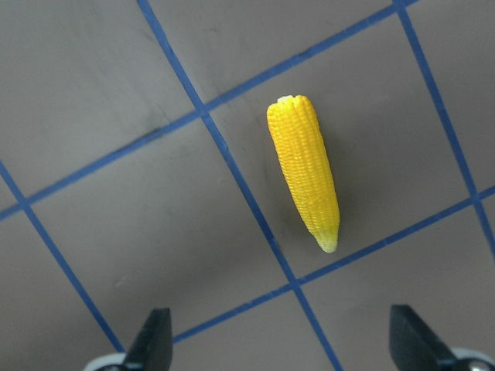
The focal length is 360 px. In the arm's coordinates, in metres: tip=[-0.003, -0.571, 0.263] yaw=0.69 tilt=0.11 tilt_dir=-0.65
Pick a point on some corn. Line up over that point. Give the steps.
Corn: at (292, 121)
Going straight down, the gripper lands at: (254, 187)
Gap right in the image ≈ 0.037 m
Gap up in the image ≈ 0.077 m
Image right, in the arm's axes = (cos(yaw), sin(yaw)) = (cos(0.69), sin(0.69)) = (0.771, 0.637)
Image up, in the arm's axes = (-sin(yaw), cos(yaw)) = (-0.637, 0.771)
Move = gap right * image right + gap up * image up = 0.037 * (0.771, 0.637) + 0.077 * (-0.637, 0.771) = (-0.021, 0.083) m
Goal = tip + move = (-0.003, -0.571) + (-0.021, 0.083) = (-0.024, -0.488) m
Length of the move = sqrt((-0.021)^2 + 0.083^2) = 0.086 m
Lined up to begin with (within 0.02 m)? 0.086 >= 0.02, so no
